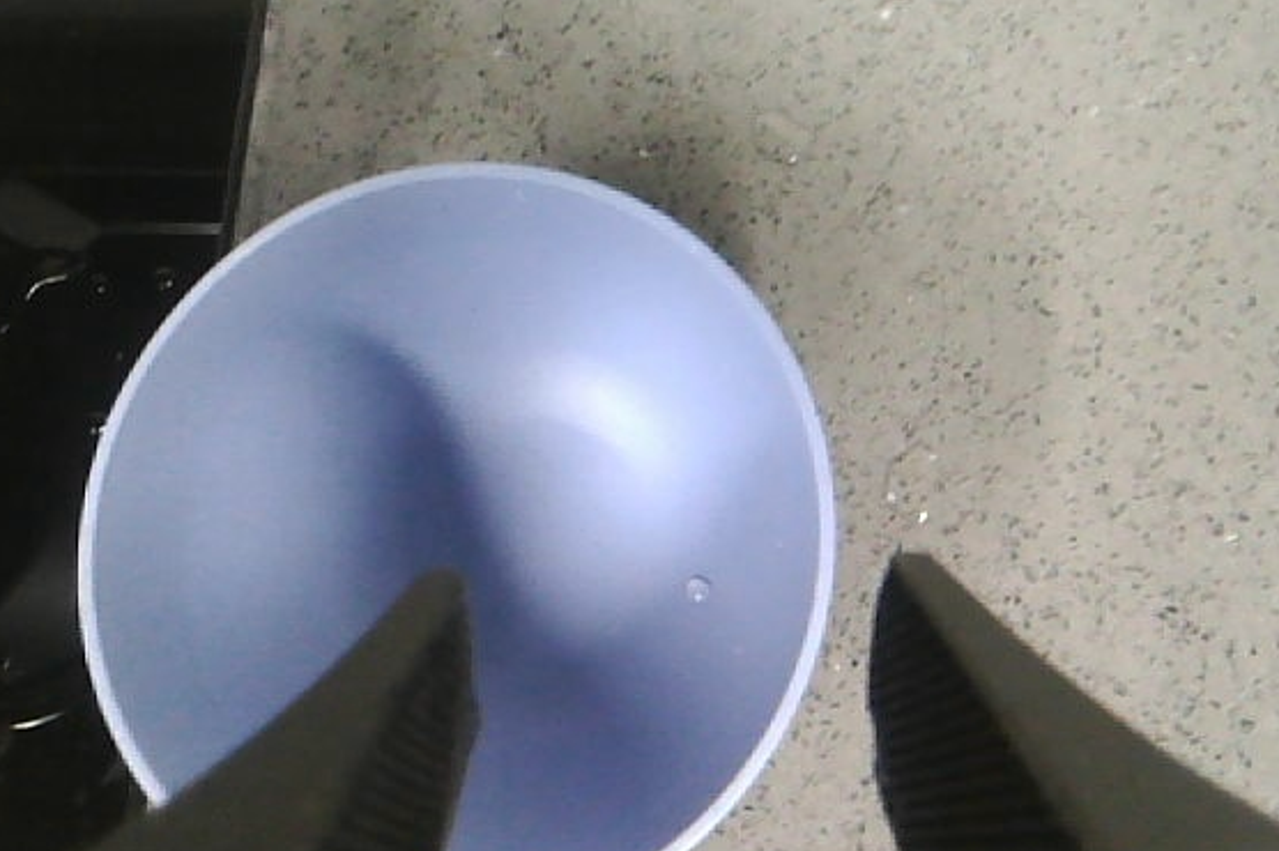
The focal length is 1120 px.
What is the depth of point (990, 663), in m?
0.090
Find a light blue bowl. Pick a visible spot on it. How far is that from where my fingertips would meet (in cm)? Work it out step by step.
Where the fingertips would meet: pixel (687, 645), depth ≈ 11.7 cm
Light blue bowl: pixel (495, 373), depth ≈ 28.3 cm
Ahead = object depth - fingertip depth = 28.3 - 11.7 = 16.6 cm
Right of the fingertips ≈ -4.7 cm
Down from the fingertips ≈ -2.3 cm
Distance = √(ahead² + right² + down²) = √(16.6² + (-4.7)² + (-2.3)²) = 17.4 cm
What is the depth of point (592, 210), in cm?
23.2
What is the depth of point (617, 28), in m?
0.326
